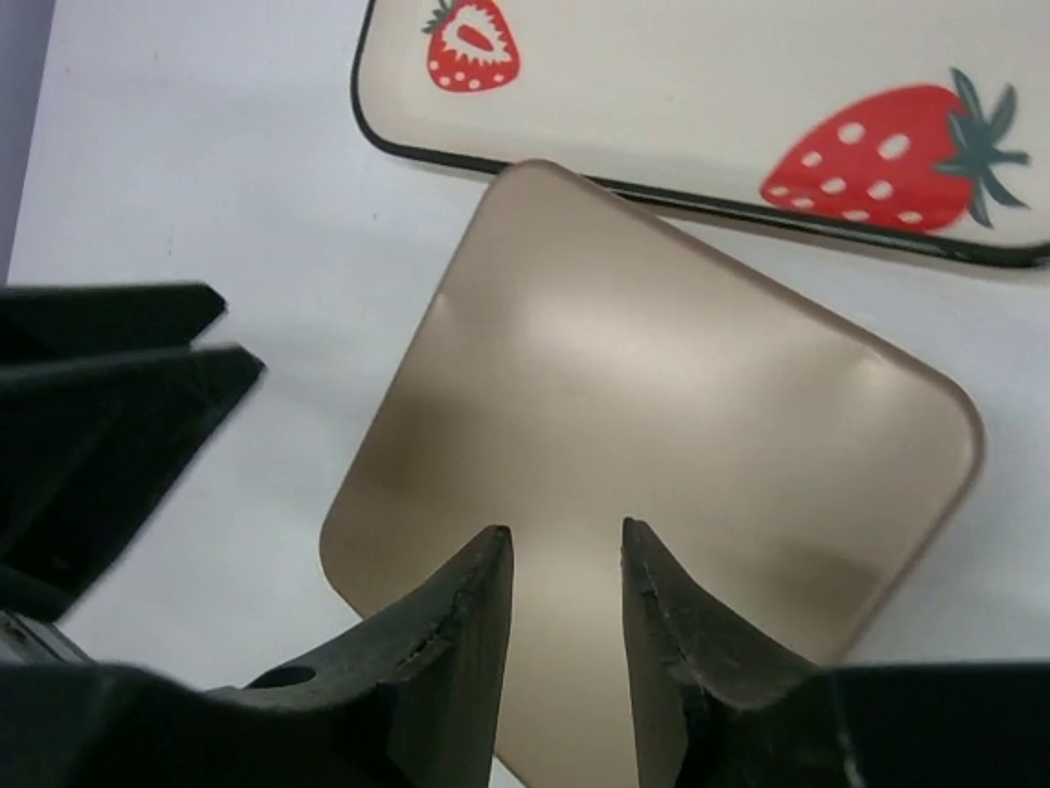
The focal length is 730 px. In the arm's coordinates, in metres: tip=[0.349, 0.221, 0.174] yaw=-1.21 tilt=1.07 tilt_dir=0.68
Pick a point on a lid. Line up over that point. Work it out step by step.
Lid: pixel (643, 368)
Going straight down, the gripper lands at: (700, 534)
Error right in the image ≈ -0.016 m
Error up in the image ≈ 0.051 m
Image right, in the arm's axes = (cos(yaw), sin(yaw)) = (cos(-1.21), sin(-1.21)) = (0.353, -0.936)
Image up, in the arm's axes = (-sin(yaw), cos(yaw)) = (0.936, 0.353)
Move = error right × image right + error up × image up = -0.016 × (0.353, -0.936) + 0.051 × (0.936, 0.353) = (0.042, 0.033) m
Target = tip + move = (0.349, 0.221) + (0.042, 0.033) = (0.391, 0.254) m
Distance to move = √(0.042² + 0.033²) = 0.053 m
Lined up before moving (within 0.02 m)? 0.053 ≥ 0.02, so no
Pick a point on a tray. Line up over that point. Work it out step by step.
Tray: pixel (698, 74)
Going straight down, the gripper lands at: (700, 534)
Error right in the image ≈ -0.017 m
Error up in the image ≈ 0.182 m
Image right, in the arm's axes = (cos(yaw), sin(yaw)) = (cos(-1.21), sin(-1.21)) = (0.353, -0.936)
Image up, in the arm's axes = (-sin(yaw), cos(yaw)) = (0.936, 0.353)
Move = error right × image right + error up × image up = -0.017 × (0.353, -0.936) + 0.182 × (0.936, 0.353) = (0.164, 0.080) m
Target = tip + move = (0.349, 0.221) + (0.164, 0.080) = (0.513, 0.301) m
Distance to move = √(0.164² + 0.080²) = 0.182 m
Lined up before moving (within 0.02 m)? 0.182 ≥ 0.02, so no
